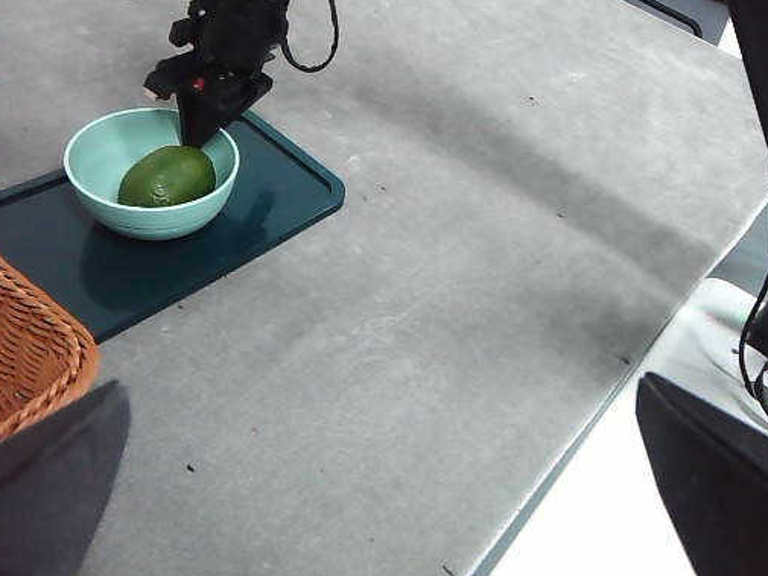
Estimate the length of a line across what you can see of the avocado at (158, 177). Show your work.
True span ≈ 6.5 cm
Opposite edges: (125, 177), (215, 177)
Span in the image = 215 - 125 = 90 px
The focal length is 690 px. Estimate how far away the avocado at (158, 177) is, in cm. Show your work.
Distance from the camera = focal length · true span / span in the image = 690 · 6.5 / 90 = 49.8 cm
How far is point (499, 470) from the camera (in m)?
0.45
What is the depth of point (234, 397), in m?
0.45
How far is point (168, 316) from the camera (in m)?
0.49
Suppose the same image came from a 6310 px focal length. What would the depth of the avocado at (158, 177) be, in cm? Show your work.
Distance from the camera = focal length · true span / span in the image = 6310 · 6.5 / 90 = 455.7 cm
